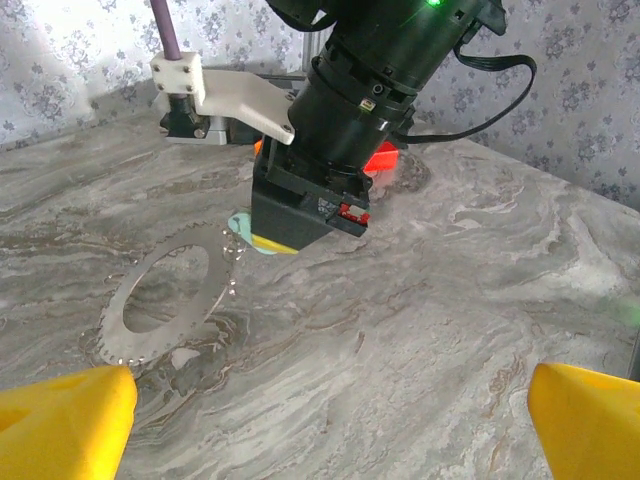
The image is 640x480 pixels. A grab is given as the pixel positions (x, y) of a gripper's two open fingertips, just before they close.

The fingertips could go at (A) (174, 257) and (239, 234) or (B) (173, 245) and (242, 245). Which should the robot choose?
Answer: A

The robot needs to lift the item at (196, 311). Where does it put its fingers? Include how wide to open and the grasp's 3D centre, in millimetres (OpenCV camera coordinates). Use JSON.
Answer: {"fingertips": [[178, 227], [254, 255]], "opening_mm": 66, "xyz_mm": [-82, 0, 295]}

